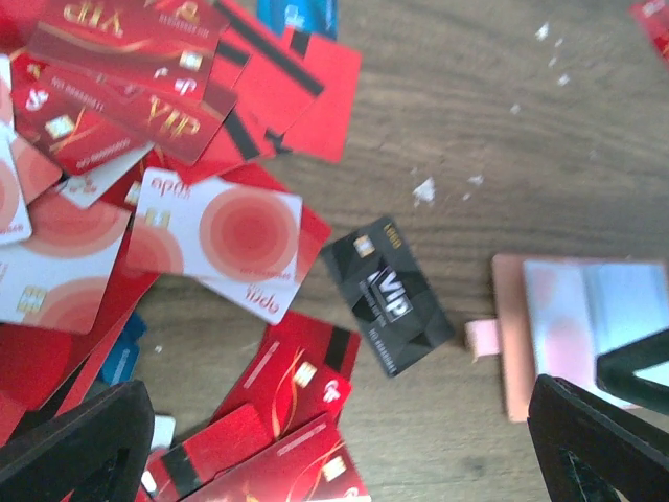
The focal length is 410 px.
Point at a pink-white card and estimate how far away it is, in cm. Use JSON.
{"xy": [214, 229], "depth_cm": 22.0}
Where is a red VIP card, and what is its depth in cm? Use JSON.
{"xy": [175, 473], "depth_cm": 18.9}
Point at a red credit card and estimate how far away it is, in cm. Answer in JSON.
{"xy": [119, 39], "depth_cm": 22.3}
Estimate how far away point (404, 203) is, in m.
0.263
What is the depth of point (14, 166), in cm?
19.3
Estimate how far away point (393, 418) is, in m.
0.231
